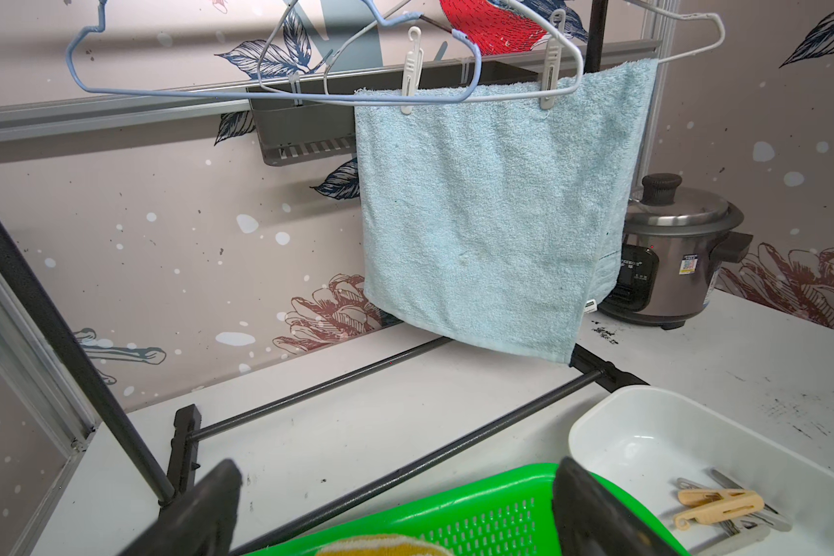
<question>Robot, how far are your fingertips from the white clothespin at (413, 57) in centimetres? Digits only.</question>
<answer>36.5</answer>
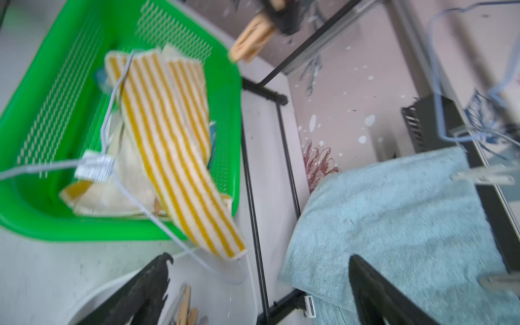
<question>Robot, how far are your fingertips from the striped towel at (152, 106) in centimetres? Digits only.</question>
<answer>28.7</answer>
